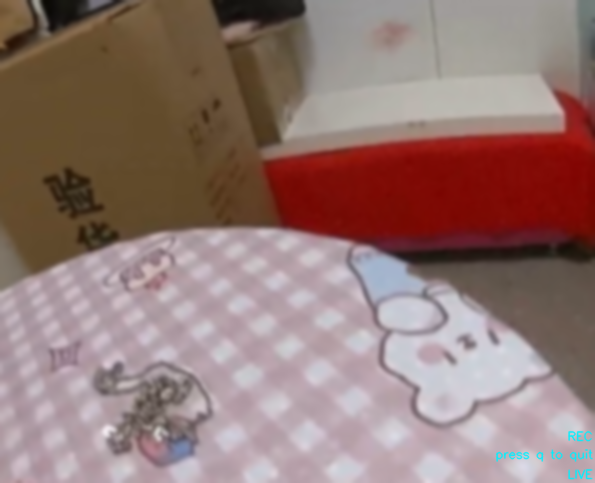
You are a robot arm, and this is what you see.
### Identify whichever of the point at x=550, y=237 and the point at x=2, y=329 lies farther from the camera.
point at x=550, y=237

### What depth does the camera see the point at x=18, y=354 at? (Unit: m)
0.325

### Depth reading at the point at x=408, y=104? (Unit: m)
1.299

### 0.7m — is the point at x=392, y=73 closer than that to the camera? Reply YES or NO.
NO

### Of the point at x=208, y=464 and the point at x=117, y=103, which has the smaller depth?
point at x=208, y=464

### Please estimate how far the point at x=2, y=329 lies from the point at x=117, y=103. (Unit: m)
0.554

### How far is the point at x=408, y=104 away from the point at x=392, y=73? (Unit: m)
0.202

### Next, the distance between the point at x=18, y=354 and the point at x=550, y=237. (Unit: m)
1.190

